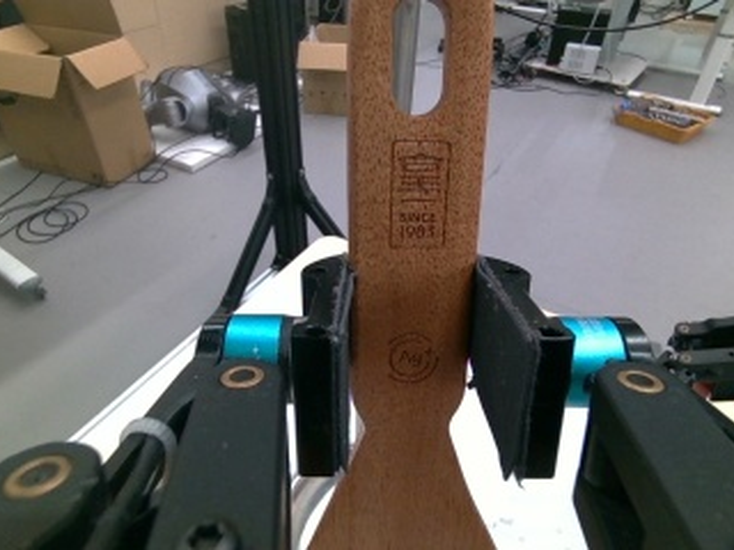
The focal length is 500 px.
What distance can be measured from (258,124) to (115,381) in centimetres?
149.9

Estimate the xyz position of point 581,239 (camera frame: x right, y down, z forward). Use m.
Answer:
(0.792, -0.131, 1.845)

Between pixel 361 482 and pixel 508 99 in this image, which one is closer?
pixel 361 482

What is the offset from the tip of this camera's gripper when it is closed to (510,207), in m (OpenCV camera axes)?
(0.569, -0.280, 1.899)

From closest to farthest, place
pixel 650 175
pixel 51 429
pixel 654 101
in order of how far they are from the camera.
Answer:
pixel 51 429 → pixel 650 175 → pixel 654 101

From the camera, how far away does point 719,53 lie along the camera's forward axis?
8.980 ft

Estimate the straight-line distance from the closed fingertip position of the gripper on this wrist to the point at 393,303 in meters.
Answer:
0.024

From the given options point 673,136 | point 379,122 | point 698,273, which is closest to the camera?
point 379,122

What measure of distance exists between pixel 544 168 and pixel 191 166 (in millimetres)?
1585

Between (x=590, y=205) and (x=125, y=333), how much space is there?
178.2cm

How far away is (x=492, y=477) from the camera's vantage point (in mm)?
437

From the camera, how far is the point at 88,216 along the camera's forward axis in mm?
1875

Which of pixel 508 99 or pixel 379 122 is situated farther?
pixel 508 99

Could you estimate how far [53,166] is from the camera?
2102 mm

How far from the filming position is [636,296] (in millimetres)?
1599

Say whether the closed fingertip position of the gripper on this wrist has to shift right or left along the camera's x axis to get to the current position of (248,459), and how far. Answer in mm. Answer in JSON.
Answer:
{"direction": "left", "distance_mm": 22}

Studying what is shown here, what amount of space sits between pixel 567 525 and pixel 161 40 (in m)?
2.997

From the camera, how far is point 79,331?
1409 millimetres

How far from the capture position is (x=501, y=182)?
2181 millimetres

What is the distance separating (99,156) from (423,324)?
220.6 cm

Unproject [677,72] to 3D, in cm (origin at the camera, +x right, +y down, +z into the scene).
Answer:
(218.6, -142.9, 349.4)

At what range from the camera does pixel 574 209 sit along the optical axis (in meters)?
2.006

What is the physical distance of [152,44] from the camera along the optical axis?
2.630m

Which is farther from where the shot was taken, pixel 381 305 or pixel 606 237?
pixel 606 237

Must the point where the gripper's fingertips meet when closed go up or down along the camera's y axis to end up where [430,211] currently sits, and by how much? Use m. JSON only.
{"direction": "up", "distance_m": 0.018}

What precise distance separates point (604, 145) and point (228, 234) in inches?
74.52

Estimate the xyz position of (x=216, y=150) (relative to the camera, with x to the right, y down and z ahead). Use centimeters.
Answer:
(-68.5, -56.9, 225.8)
